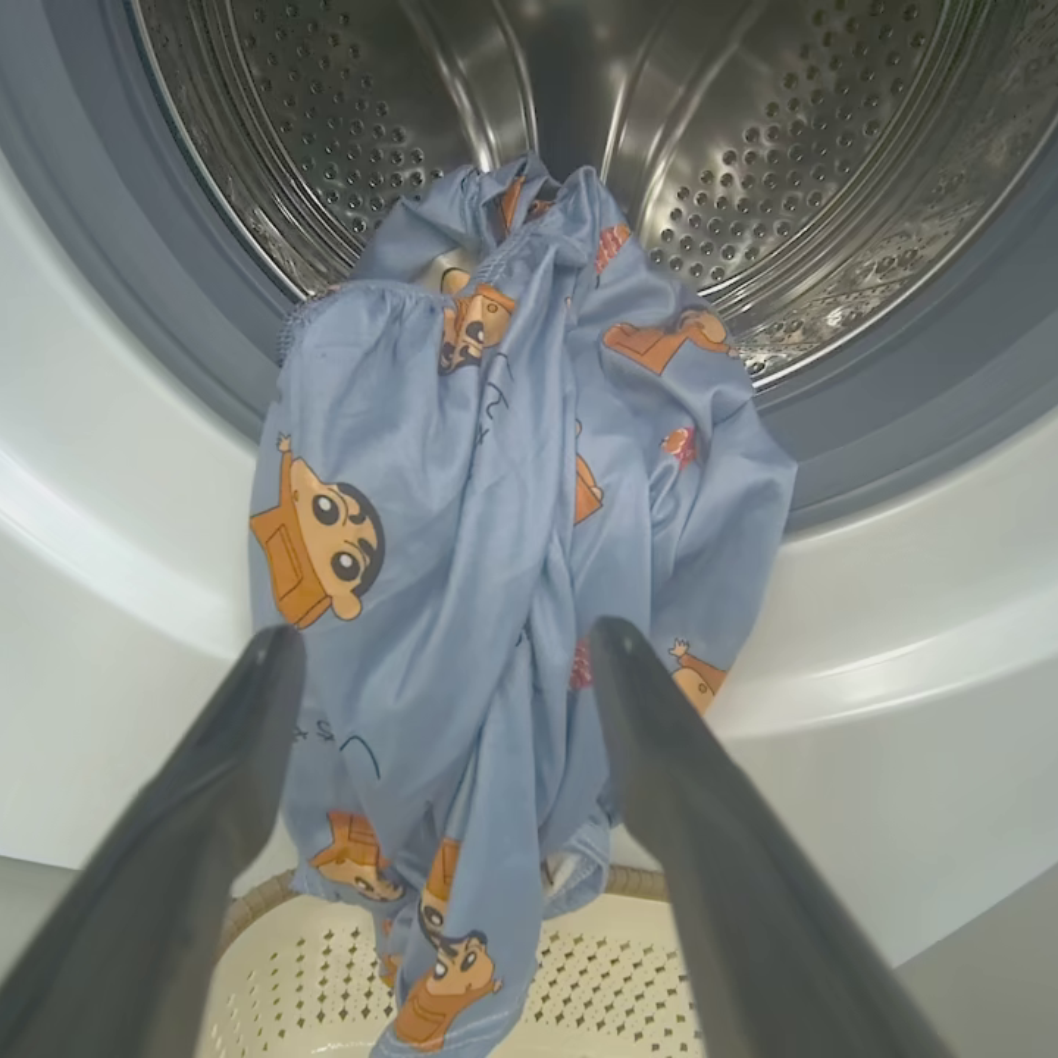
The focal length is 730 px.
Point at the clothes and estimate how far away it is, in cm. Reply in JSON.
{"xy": [469, 515], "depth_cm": 21.5}
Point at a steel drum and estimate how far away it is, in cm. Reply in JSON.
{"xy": [628, 105], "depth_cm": 47.3}
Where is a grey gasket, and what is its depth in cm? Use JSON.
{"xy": [115, 263], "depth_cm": 20.7}
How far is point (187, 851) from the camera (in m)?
0.07
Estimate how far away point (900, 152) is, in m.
0.48
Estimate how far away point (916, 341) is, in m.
0.25
